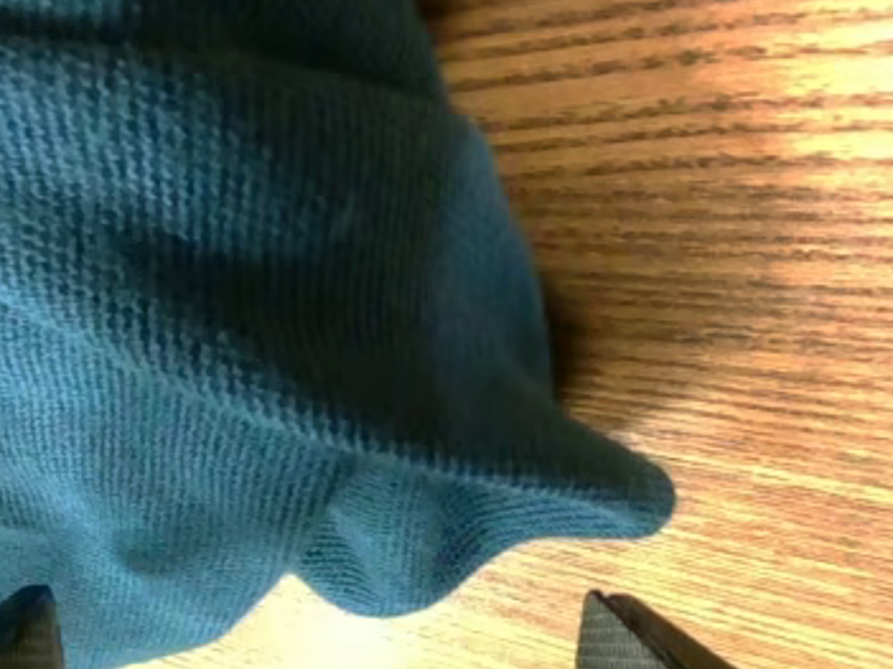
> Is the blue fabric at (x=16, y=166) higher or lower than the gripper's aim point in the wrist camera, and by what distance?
57 millimetres up.
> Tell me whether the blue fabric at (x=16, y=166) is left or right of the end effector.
Left.
